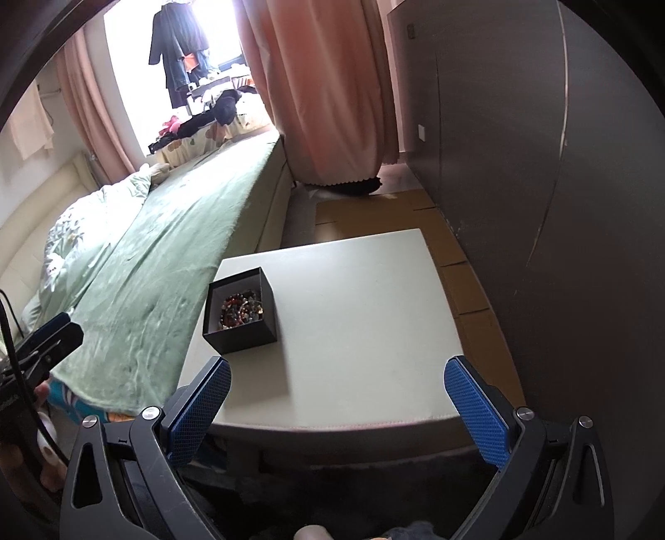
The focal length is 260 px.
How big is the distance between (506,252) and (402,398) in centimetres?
64.6

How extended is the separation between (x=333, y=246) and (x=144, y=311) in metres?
0.479

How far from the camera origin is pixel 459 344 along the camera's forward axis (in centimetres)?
31.7

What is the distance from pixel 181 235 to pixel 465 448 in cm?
106.4

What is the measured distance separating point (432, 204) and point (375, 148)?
452 millimetres

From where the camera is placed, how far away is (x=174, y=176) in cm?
136.9

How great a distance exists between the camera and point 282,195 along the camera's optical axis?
1.281m

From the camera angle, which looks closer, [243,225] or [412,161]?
[243,225]

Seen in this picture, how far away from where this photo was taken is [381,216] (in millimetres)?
1318

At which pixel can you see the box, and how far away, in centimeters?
(241,316), 38.8 centimeters

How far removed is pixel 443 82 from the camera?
0.738 meters

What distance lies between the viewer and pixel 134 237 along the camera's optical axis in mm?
854

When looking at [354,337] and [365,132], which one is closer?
[354,337]

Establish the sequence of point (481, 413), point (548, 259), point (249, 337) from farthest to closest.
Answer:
point (548, 259) → point (249, 337) → point (481, 413)

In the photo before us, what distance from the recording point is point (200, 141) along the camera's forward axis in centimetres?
152.1

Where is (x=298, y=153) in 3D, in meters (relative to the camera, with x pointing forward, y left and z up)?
(1.430, 0.233, 0.820)

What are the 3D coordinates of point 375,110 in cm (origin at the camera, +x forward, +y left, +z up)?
(126.1, -23.4, 104.8)

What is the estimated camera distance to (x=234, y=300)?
0.406 m
